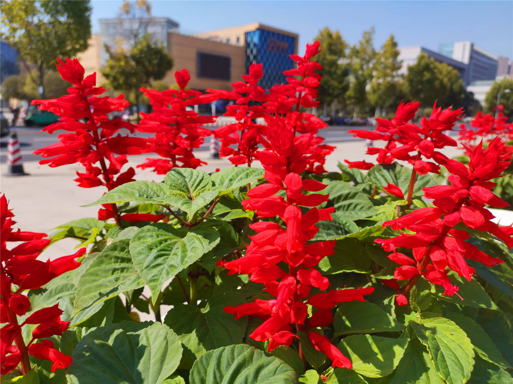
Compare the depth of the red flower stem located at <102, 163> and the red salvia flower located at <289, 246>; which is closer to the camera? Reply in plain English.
The red salvia flower is closest.
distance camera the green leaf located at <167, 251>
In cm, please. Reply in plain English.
Maybe 32.6 cm.
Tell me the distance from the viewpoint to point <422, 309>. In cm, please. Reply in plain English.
33.7 cm or so.
